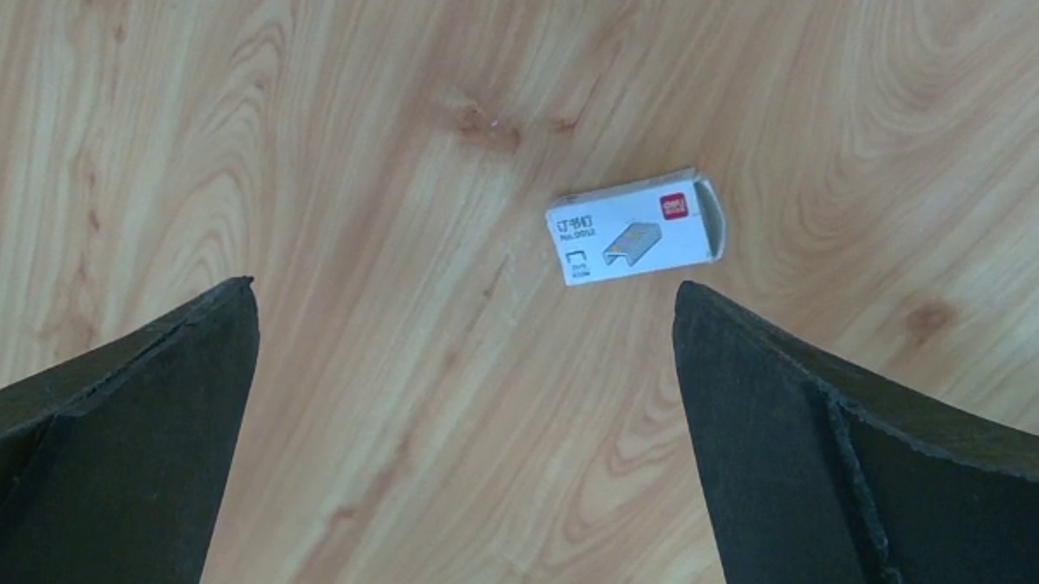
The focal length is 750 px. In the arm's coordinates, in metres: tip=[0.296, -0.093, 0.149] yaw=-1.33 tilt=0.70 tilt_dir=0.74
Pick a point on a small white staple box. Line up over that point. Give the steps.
Small white staple box: at (639, 227)
Going straight down, the gripper lands at: (609, 156)
Offset right in the image ≈ 0.016 m
Offset up in the image ≈ -0.020 m
Image right, in the arm's axes = (cos(yaw), sin(yaw)) = (cos(-1.33), sin(-1.33)) = (0.238, -0.971)
Image up, in the arm's axes = (-sin(yaw), cos(yaw)) = (0.971, 0.238)
Move = offset right × image right + offset up × image up = 0.016 × (0.238, -0.971) + (-0.020) × (0.971, 0.238) = (-0.016, -0.020) m
New position = tip + move = (0.296, -0.093) + (-0.016, -0.020) = (0.280, -0.113) m
Distance to move = √((-0.016)² + (-0.020)²) = 0.026 m
Lined up before moving (within 0.02 m)? 0.026 ≥ 0.02, so no
